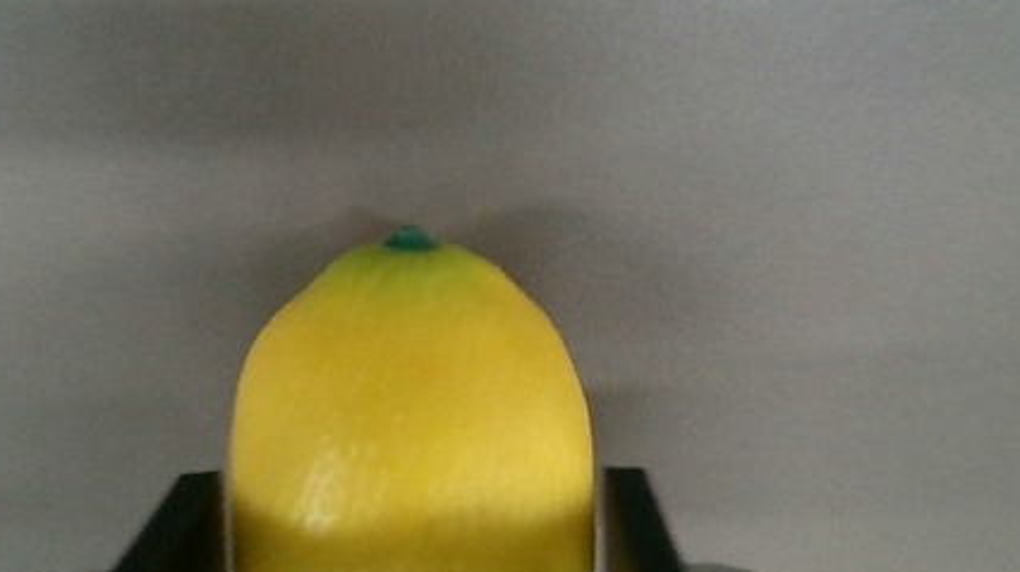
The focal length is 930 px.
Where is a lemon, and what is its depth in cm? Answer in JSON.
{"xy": [410, 467], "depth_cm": 12.4}
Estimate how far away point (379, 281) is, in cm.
14.3
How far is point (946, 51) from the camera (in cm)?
16.6
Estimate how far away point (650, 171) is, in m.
0.170
